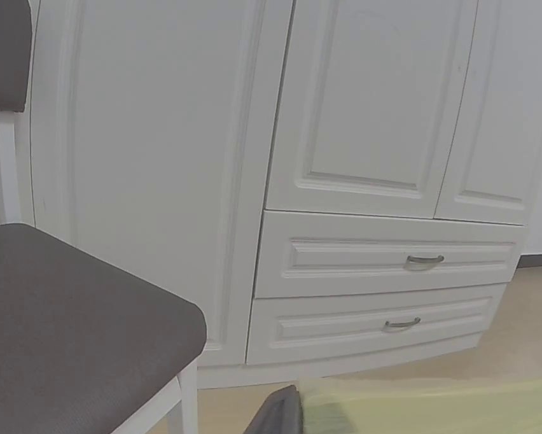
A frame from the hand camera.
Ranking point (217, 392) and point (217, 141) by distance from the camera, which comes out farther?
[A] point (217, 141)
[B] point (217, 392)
B
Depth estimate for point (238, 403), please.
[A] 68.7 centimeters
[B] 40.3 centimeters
A
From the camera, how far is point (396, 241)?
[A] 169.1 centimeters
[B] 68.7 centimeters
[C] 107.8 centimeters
B
